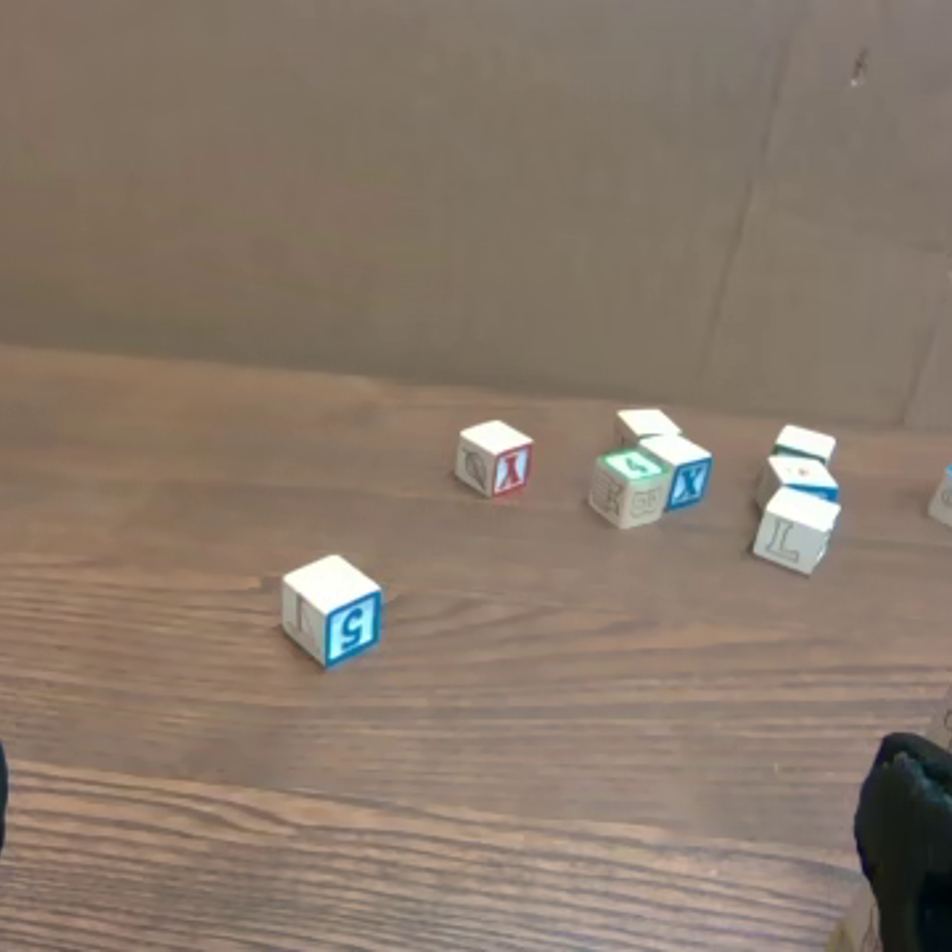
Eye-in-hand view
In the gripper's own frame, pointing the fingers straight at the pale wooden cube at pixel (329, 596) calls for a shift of 0.029 m left and 0.126 m down.
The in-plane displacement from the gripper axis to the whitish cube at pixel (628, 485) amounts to 0.120 m right and 0.131 m down.
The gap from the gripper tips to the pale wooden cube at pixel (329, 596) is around 0.258 m.
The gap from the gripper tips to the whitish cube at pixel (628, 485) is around 0.379 m.
